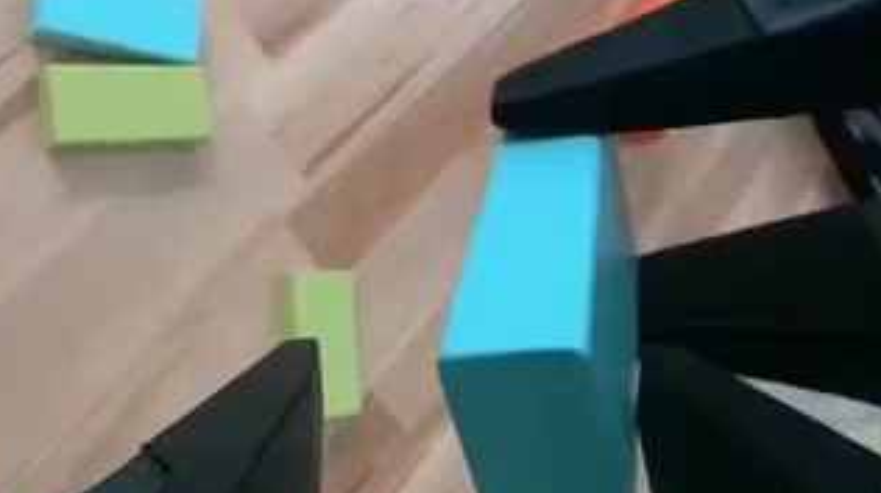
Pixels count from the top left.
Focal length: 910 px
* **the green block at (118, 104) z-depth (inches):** 13
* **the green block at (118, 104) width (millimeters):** 31
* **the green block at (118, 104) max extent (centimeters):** 6
